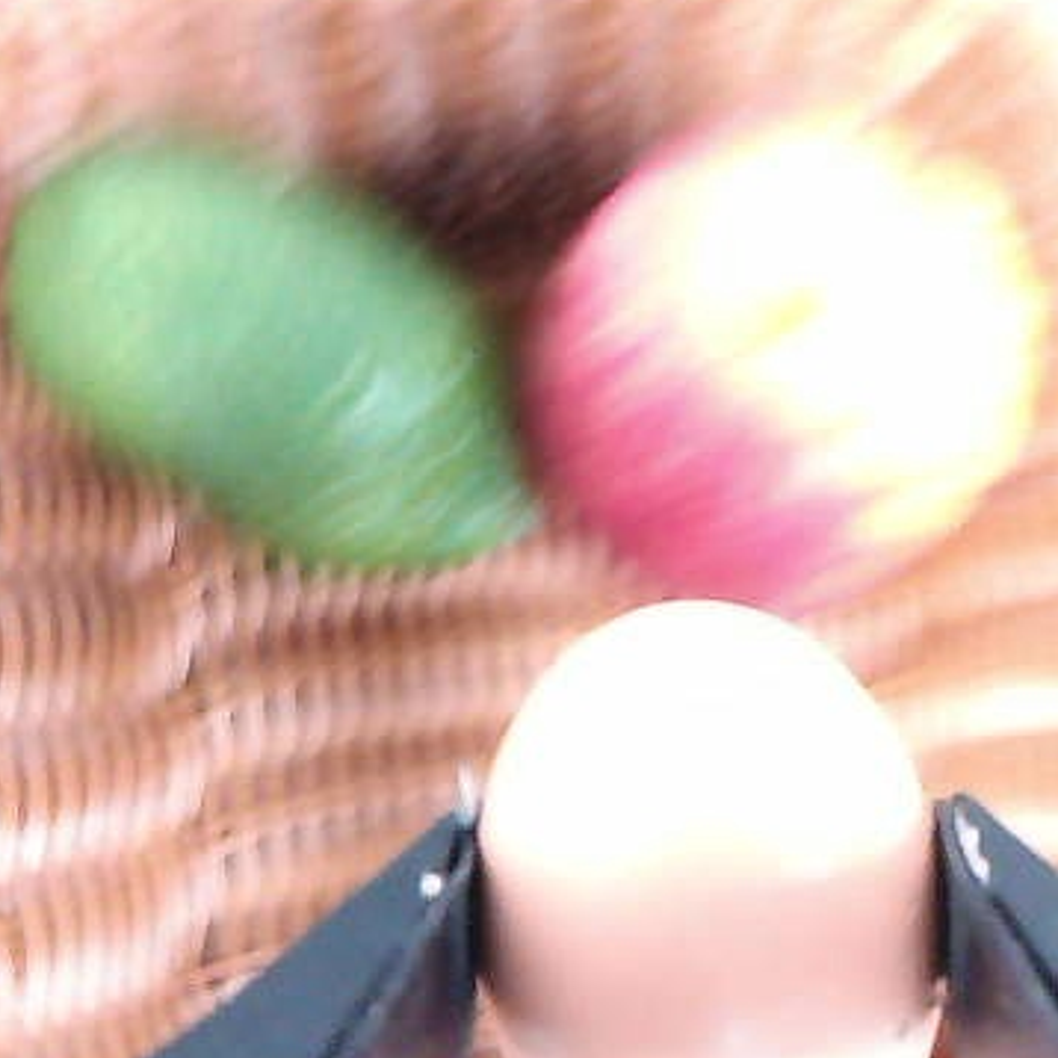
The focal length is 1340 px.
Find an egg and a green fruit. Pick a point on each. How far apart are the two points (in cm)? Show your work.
Egg: pixel (707, 855), depth ≈ 11.0 cm
Green fruit: pixel (243, 323), depth ≈ 19.4 cm
Gap across the image ≈ 8.8 cm
Depth gap = 19.4 - 11.0 = 8.4 cm
Straight-line distance = √(gap across the image² + depth gap²) = √(8.8² + 8.4²) = 12.2 cm
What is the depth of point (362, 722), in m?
0.241
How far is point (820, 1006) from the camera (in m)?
0.112
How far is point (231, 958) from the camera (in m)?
0.231
